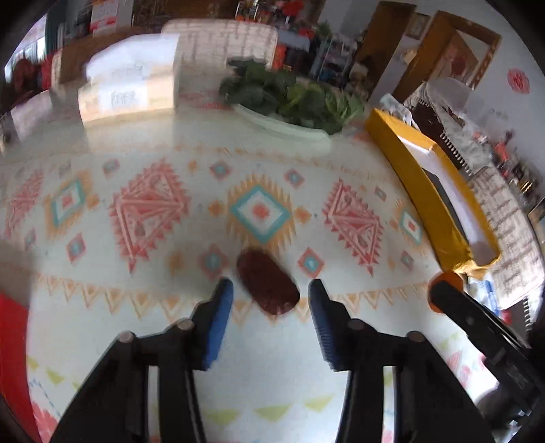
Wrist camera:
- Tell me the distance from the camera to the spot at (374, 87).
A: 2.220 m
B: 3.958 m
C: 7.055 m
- A: 2.220 m
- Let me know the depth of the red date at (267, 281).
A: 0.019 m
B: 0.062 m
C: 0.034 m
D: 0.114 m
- D: 0.114 m
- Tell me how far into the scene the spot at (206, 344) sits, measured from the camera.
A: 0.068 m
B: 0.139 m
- A: 0.068 m
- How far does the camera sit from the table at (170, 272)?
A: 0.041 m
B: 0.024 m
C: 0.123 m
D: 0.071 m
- C: 0.123 m
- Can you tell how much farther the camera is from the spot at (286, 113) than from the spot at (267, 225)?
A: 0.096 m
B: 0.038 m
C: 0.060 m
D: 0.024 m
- C: 0.060 m
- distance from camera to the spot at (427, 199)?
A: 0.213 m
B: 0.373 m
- A: 0.213 m
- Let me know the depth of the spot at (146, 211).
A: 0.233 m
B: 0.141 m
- B: 0.141 m
